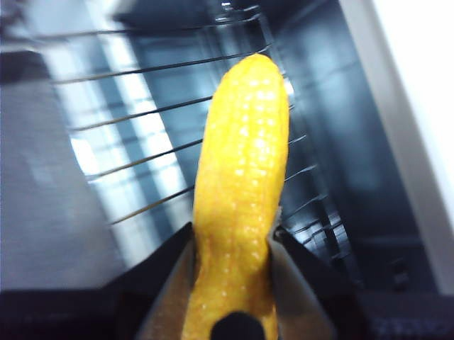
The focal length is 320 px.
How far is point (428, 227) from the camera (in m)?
0.189
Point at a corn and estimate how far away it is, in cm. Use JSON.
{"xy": [245, 149], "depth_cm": 11.3}
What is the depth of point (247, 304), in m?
0.109
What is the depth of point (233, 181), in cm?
11.2
